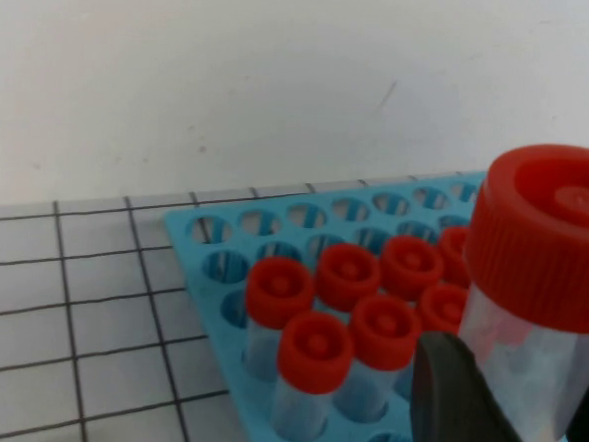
**Question:** Give the 3D distance separating the rack at (217, 250) and the held tube at (534, 290). Answer in centimetres. Just the number.
**Answer:** 27.1

**Question:** Give the 3D distance separating the point at (525, 311) and the point at (61, 153). Answer in centimetres. Just the number.
**Answer:** 40.8

**Question:** Give the 3D distance separating the point at (470, 104) and the point at (422, 18). Answer in centimetres. Just the number.
**Answer:** 10.0

**Question:** Give the 3D distance separating the point at (40, 397) and the point at (472, 314). Answer in centimetres. Just the number.
**Answer:** 29.9

**Question:** From the camera, how far is the held tube at (534, 290) (centimetres)? Just the number.
**Answer:** 9.8

**Question:** depth of the rack at (217, 250)
Answer in centimetres. Just the number.
**Answer:** 35.5

**Question:** Where along the depth axis is the point at (40, 397), counting from the camera (centimetres)? Just the number.
**Answer:** 34.0

**Question:** distance camera the point at (472, 314)
Answer in centimetres. Just the number.
**Answer:** 11.2

